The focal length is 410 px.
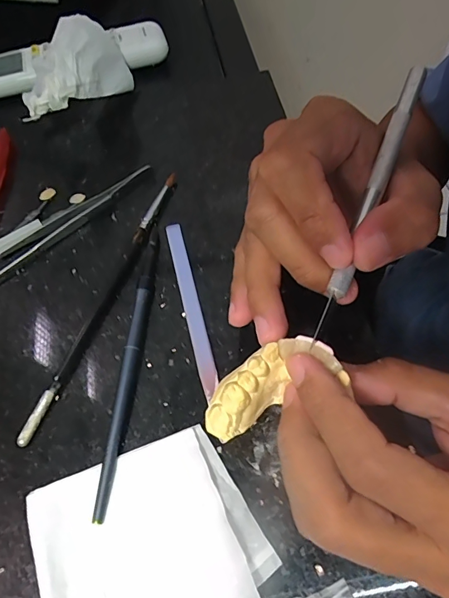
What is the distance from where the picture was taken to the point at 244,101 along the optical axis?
1.066 ft

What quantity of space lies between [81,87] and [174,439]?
0.282 m

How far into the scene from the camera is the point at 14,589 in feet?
0.586

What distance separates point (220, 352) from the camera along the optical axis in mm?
225

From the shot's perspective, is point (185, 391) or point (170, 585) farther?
point (185, 391)

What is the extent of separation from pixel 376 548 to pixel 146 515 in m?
0.105

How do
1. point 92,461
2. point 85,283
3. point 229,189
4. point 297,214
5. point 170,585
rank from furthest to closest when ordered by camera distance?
point 229,189
point 85,283
point 92,461
point 170,585
point 297,214

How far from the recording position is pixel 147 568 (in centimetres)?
17.6

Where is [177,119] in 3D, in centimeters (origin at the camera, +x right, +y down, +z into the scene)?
(-3.7, -14.1, 32.1)

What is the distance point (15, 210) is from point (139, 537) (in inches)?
8.68

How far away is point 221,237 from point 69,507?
17.0cm

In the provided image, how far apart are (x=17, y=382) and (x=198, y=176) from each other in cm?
17.6

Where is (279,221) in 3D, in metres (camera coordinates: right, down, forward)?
(0.021, -0.030, 0.157)

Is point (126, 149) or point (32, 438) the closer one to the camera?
point (32, 438)

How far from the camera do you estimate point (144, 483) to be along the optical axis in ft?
0.633

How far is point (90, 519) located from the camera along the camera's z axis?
7.27 inches

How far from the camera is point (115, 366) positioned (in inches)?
8.86

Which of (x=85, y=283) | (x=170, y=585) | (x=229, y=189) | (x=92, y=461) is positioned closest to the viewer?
(x=170, y=585)

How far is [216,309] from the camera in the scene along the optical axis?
0.237 meters

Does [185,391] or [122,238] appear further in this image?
[122,238]

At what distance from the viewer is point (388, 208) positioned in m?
0.152

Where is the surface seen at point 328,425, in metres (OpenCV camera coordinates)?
(0.034, 0.041, 0.133)

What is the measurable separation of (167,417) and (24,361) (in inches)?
3.52
